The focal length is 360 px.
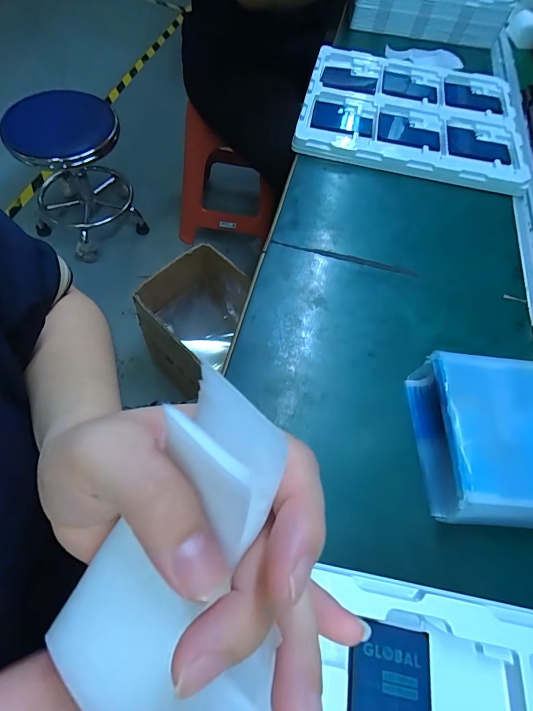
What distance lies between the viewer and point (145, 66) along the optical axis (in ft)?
5.78

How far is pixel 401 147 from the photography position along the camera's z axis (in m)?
0.50

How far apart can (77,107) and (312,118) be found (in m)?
0.84

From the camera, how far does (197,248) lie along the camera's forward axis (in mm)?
858

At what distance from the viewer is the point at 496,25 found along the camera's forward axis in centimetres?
65.3

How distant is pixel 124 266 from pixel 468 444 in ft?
4.13

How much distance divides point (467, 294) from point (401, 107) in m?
0.33

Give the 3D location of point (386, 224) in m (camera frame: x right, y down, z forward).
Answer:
(0.146, -0.161, 0.442)

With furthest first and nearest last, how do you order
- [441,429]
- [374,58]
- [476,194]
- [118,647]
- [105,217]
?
[105,217] → [374,58] → [476,194] → [441,429] → [118,647]

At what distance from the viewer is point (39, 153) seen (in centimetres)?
90.2

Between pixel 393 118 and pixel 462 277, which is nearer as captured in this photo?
pixel 462 277

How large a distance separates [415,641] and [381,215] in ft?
1.35

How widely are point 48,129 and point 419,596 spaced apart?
1.20m

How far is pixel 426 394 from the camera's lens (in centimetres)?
34.8

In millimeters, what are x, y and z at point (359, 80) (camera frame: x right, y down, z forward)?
(154, -459, 583)

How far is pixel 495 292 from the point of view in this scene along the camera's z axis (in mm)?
417

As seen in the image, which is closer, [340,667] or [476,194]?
[340,667]

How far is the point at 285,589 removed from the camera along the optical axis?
0.306 ft

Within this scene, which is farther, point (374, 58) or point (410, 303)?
point (374, 58)

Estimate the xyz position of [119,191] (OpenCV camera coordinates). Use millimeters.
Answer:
(-545, -609, 1286)

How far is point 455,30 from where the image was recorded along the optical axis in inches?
25.64

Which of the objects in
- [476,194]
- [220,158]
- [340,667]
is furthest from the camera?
[220,158]

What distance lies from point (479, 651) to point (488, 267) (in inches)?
14.76
